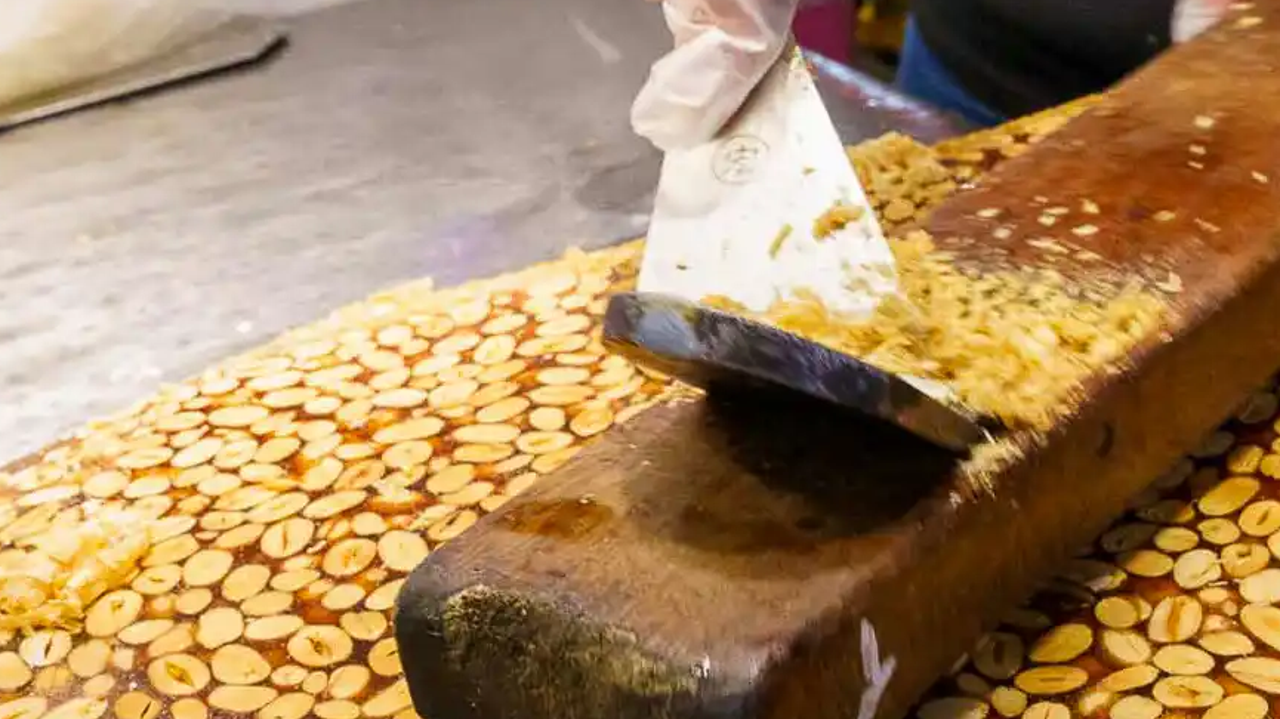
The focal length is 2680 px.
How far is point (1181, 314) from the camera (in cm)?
77.4
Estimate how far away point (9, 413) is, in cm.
102.7
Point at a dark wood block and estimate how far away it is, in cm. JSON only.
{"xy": [888, 537], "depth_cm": 69.3}
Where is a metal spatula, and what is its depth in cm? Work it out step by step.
Position in the image: (774, 258)
Edges: (708, 144), (955, 451)
Size in the image = √((955 - 708)² + (451 - 144)²) = 394 px
Real size ≈ 11.3 cm
Depth = focal length · real size / size in the image = 2680 · 11.3 / 394 = 76.9 cm
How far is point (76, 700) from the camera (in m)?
0.74
